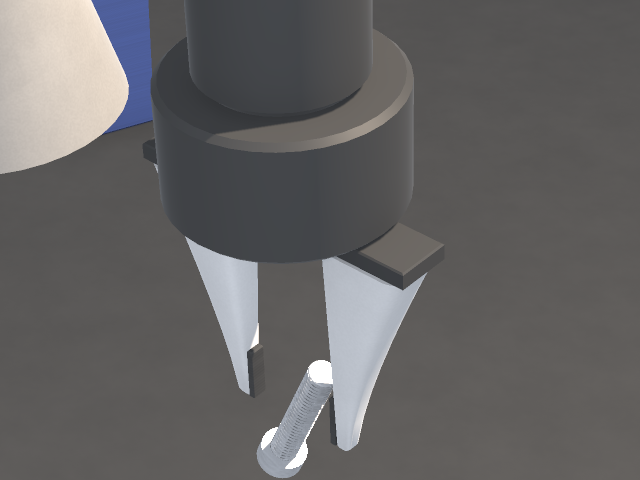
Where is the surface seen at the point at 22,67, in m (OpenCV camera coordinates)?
(-0.090, -0.052, 0.558)

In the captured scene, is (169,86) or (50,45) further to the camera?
(50,45)

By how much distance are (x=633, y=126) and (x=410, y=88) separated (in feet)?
5.75

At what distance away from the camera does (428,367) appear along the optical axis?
181.4cm

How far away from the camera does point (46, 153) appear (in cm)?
56.9

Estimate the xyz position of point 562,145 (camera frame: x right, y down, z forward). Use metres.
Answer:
(0.286, -0.112, 2.181)

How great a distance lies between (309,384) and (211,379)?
1.24 meters

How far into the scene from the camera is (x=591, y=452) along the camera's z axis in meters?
1.71

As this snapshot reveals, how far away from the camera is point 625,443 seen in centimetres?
171.7

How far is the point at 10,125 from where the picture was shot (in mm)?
562

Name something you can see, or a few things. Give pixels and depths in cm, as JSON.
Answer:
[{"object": "bolt", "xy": [296, 424], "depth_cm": 58.1}]

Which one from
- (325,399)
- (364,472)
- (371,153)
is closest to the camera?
(371,153)

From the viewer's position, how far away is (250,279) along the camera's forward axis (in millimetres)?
570

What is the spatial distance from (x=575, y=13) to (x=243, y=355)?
1958 mm

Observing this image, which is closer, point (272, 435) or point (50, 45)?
point (50, 45)

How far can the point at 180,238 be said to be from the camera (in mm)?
2008

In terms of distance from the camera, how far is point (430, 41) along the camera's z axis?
2406 millimetres

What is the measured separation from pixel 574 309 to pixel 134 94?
0.61 m
